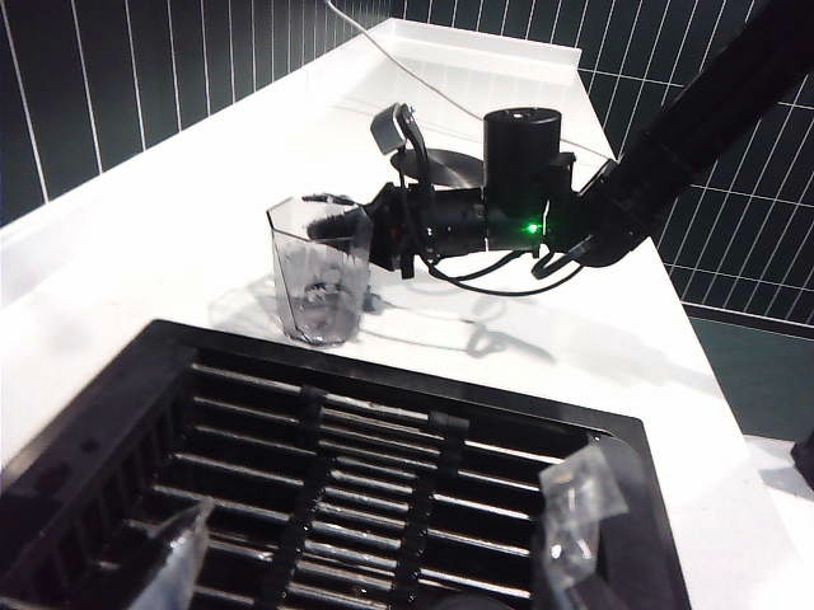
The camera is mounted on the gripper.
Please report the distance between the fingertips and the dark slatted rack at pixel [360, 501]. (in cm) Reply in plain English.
Straight-line range from the fingertips to the dark slatted rack at pixel [360, 501]: 35.3cm.
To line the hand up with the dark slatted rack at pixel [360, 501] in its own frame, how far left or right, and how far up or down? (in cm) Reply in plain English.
The in-plane displacement from the gripper axis to the dark slatted rack at pixel [360, 501] amounts to 3.6cm to the left and 25.6cm down.
